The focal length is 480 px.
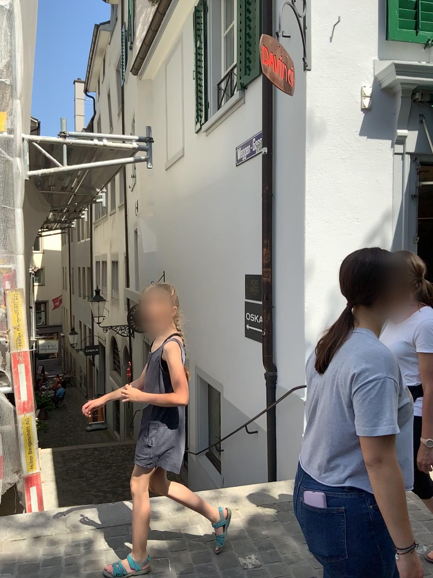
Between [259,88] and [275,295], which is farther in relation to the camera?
[259,88]

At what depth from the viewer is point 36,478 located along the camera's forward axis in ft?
12.8

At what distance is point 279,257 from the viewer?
4379 millimetres

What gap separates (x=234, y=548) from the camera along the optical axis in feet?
8.48

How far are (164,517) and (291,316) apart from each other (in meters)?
2.05

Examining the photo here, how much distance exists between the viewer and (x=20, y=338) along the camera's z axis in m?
3.81

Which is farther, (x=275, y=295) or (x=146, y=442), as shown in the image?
(x=275, y=295)

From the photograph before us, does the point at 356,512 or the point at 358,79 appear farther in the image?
the point at 358,79

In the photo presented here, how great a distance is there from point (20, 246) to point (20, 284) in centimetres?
31

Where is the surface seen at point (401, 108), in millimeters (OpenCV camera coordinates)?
(1560, -1516, 4094)

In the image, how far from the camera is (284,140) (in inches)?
167

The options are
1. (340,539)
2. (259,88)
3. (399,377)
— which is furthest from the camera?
(259,88)

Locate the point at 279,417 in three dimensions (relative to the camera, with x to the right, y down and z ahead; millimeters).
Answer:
(580, 1213, 4496)

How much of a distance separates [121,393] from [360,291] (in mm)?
1431

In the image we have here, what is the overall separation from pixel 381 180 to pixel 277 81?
122 cm

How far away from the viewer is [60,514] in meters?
2.86

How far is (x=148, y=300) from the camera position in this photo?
2330mm

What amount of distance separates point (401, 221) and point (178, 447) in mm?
2902

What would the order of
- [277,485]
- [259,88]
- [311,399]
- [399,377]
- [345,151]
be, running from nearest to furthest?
[311,399]
[399,377]
[277,485]
[345,151]
[259,88]

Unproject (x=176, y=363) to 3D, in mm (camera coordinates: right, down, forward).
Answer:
(-200, 367, 2326)

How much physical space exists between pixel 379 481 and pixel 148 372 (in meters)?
1.30

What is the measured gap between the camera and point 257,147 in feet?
16.0

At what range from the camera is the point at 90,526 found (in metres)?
2.76
